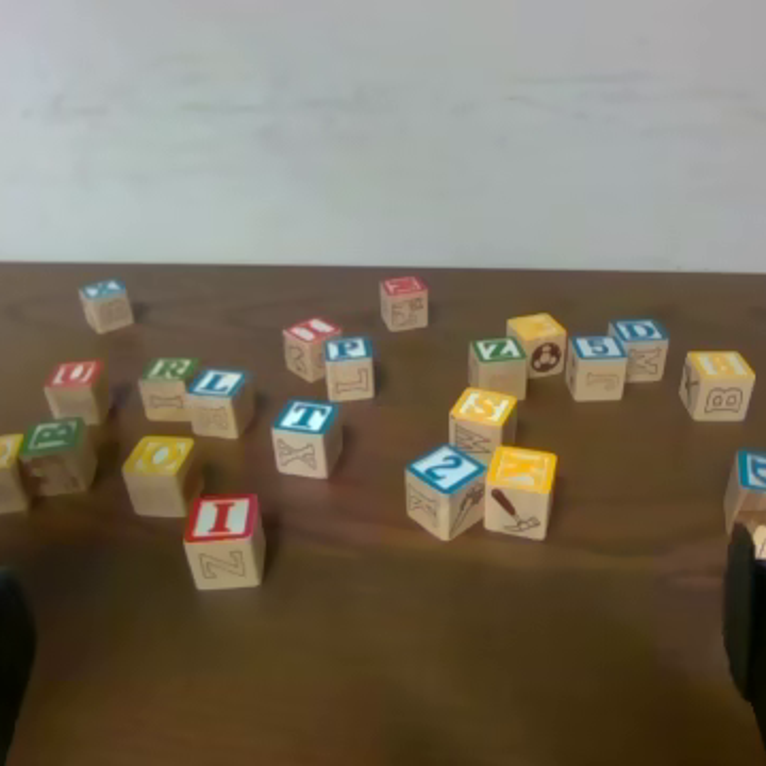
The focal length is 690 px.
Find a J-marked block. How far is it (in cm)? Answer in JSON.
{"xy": [718, 375], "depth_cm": 40.0}
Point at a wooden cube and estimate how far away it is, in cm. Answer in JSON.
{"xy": [222, 541], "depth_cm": 29.9}
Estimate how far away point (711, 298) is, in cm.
53.7
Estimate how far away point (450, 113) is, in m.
0.547
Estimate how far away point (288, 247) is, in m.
0.631
